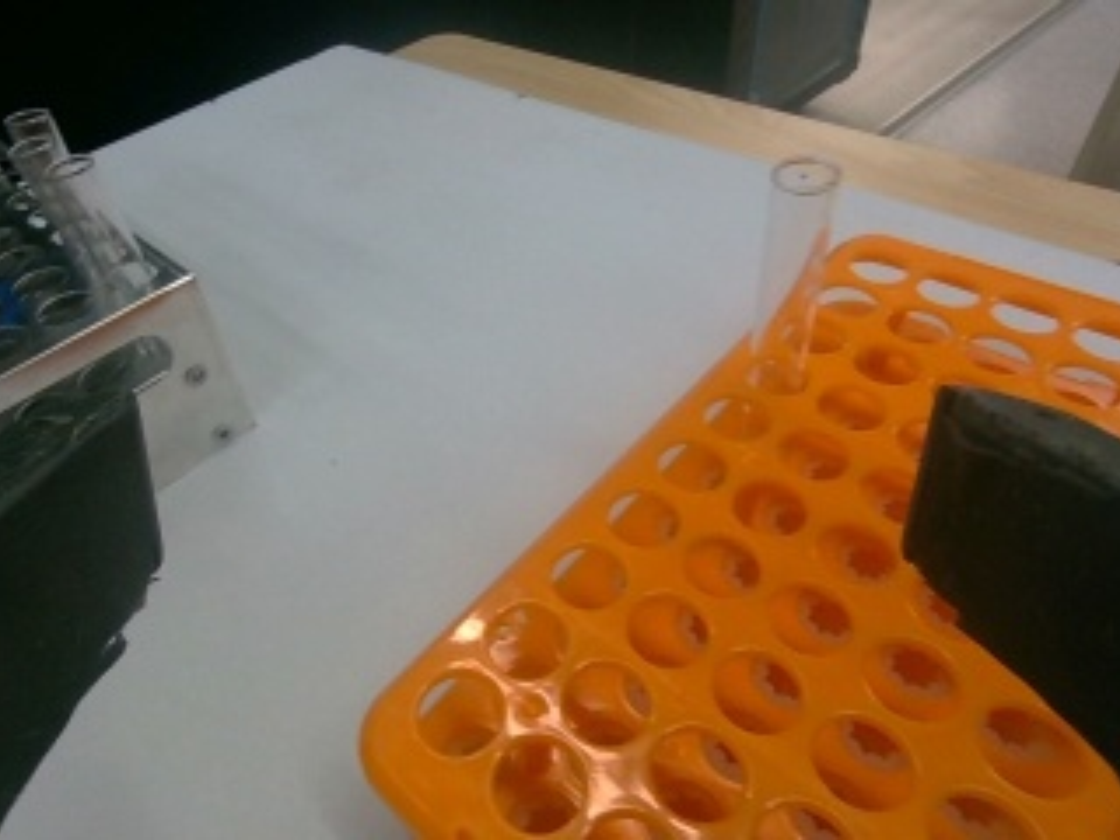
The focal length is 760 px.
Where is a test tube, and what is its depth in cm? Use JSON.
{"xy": [803, 176], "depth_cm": 17.7}
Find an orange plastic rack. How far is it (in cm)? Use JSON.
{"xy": [708, 677], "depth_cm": 16.3}
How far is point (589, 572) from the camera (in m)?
0.188
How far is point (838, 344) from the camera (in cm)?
23.5
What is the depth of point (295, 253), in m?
0.398
